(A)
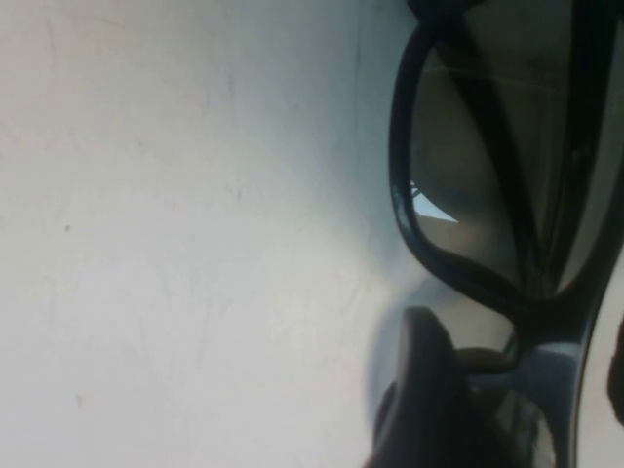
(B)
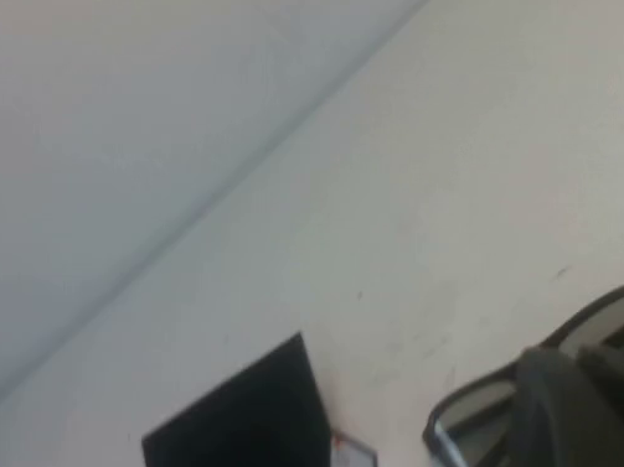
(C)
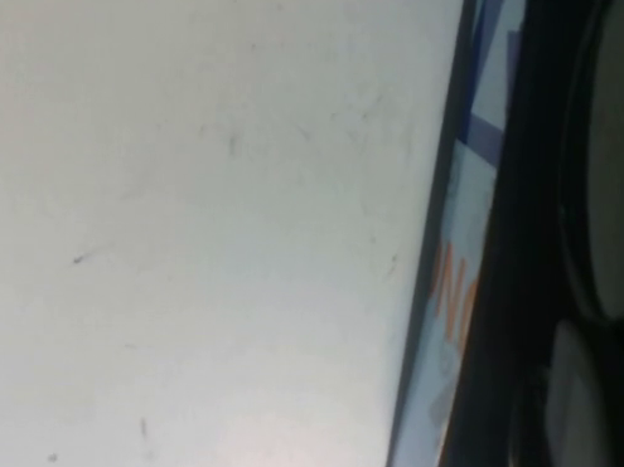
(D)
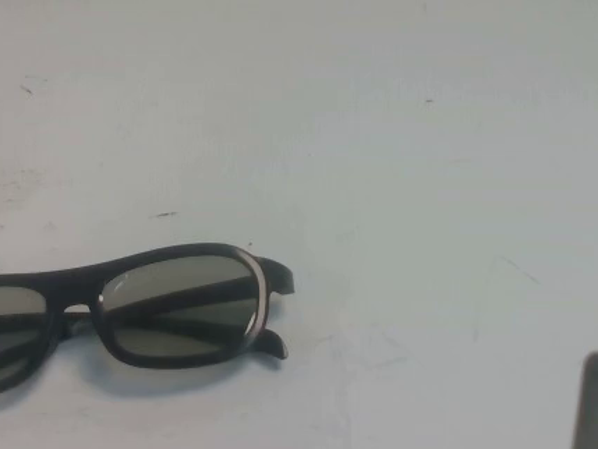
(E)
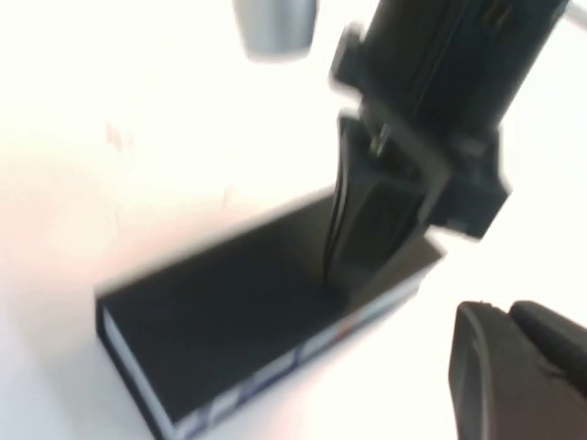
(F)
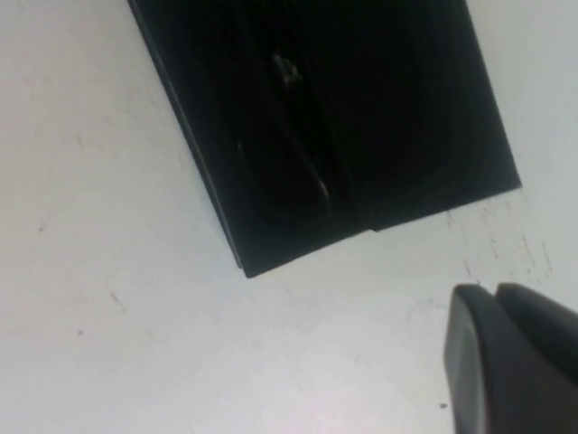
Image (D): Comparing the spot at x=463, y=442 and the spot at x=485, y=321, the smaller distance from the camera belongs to the spot at x=463, y=442.
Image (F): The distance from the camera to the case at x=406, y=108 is 24.0 cm.
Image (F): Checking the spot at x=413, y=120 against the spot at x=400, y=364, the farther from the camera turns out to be the spot at x=400, y=364.
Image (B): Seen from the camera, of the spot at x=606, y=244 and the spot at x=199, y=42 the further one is the spot at x=199, y=42.
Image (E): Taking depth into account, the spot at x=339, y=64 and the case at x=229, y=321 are 11.7 cm apart.
